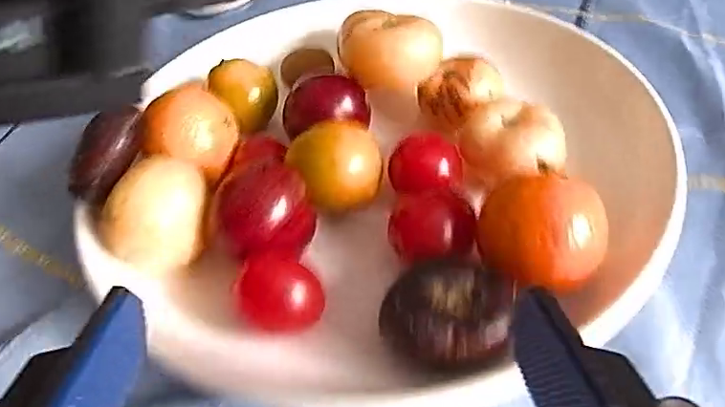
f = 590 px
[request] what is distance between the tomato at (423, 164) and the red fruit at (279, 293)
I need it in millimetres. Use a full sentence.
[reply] Going straight from the tomato at (423, 164) to the red fruit at (279, 293) covers 77 millimetres.
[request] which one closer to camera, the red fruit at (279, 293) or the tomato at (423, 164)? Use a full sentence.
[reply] The red fruit at (279, 293) and the tomato at (423, 164) differ in depth, and the closer of them is the red fruit.
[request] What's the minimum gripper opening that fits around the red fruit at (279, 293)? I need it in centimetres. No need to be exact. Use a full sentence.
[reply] The estimated width of the red fruit at (279, 293) is 3 centimetres.
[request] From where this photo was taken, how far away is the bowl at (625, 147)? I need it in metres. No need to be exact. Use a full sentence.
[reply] The bowl at (625, 147) has a depth from the camera of 0.23 metres.
